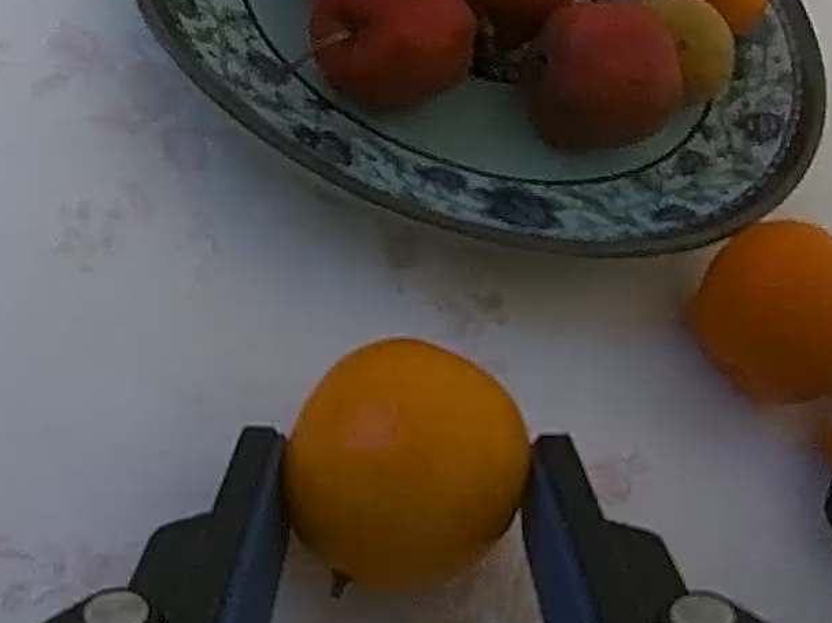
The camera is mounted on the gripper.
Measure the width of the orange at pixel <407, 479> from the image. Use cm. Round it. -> Approximately 3 cm.
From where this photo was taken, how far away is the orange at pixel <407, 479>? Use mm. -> That's 104 mm.
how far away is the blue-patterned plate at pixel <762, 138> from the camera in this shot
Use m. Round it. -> The blue-patterned plate at pixel <762, 138> sits about 0.18 m away.
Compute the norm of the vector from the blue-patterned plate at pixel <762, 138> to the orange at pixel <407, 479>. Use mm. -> That's roughly 128 mm.
